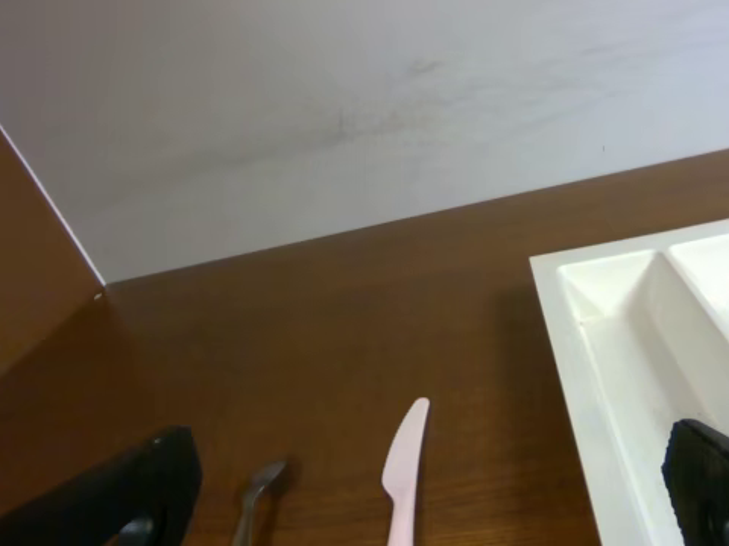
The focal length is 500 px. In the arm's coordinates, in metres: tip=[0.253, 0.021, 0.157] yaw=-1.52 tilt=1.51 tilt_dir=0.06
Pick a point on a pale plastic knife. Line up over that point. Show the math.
Pale plastic knife: pixel (398, 478)
Spot straight below the gripper: below the picture
Offset right in the picture ≈ -0.062 m
Offset up in the picture ≈ 0.125 m
Picture right, in the arm's axes = (cos(yaw), sin(yaw)) = (cos(-1.52), sin(-1.52)) = (0.051, -0.999)
Picture up, in the arm's axes = (-sin(yaw), cos(yaw)) = (0.999, 0.051)
Move = offset right × picture right + offset up × picture up = -0.062 × (0.051, -0.999) + 0.125 × (0.999, 0.051) = (0.122, 0.068) m
Goal = tip + move = (0.253, 0.021) + (0.122, 0.068) = (0.375, 0.089) m
Length of the move = √(0.122² + 0.068²) = 0.140 m
Lined up to begin with (within 0.02 m)? 0.140 ≥ 0.02, so no
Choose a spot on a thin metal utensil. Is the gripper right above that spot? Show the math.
Thin metal utensil: pixel (268, 475)
Spot straight below the gripper: below the picture
Offset right in the picture ≈ -0.147 m
Offset up in the picture ≈ 0.139 m
Picture right, in the arm's axes = (cos(yaw), sin(yaw)) = (cos(-1.52), sin(-1.52)) = (0.051, -0.999)
Picture up, in the arm's axes = (-sin(yaw), cos(yaw)) = (0.999, 0.051)
Move = offset right × picture right + offset up × picture up = -0.147 × (0.051, -0.999) + 0.139 × (0.999, 0.051) = (0.131, 0.154) m
Goal = tip + move = (0.253, 0.021) + (0.131, 0.154) = (0.384, 0.175) m
Length of the move = √(0.131² + 0.154²) = 0.202 m
Lined up (within 0.02 m)? 0.202 ≥ 0.02, so no
